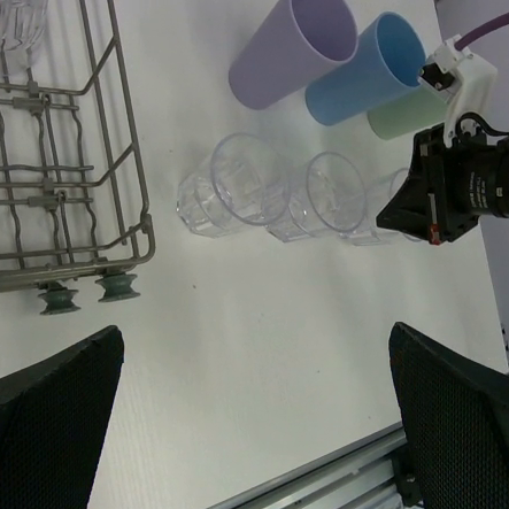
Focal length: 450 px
How far is the blue cup at pixel [382, 74] from where the picture was taken? Answer in inches. Just the number.
18.4

Looking at the image, does the blue cup at pixel [382, 74] sit to the right of the end effector?
Yep.

